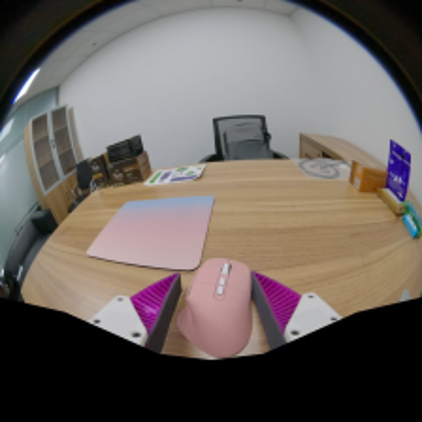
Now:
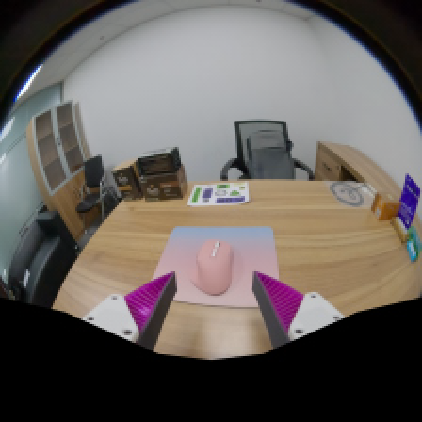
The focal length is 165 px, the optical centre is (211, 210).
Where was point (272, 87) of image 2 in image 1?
[253, 84]
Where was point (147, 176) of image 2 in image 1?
[114, 162]
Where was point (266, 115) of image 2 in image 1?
[248, 112]
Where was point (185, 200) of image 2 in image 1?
[144, 182]
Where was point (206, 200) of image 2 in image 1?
[162, 180]
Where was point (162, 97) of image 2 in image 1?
[148, 99]
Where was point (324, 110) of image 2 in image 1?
[308, 103]
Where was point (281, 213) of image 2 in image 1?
[230, 185]
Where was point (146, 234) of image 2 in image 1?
[103, 210]
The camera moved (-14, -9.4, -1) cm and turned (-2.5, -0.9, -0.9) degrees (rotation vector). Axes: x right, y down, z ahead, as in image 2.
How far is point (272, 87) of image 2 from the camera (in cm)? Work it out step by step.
Same point in image 1: (253, 84)
Lens distortion: too large to triangulate
Depth ≈ 116.6 cm
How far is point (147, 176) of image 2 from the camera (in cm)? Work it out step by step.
Same point in image 1: (114, 162)
Lens distortion: too large to triangulate
Depth ≈ 54.8 cm
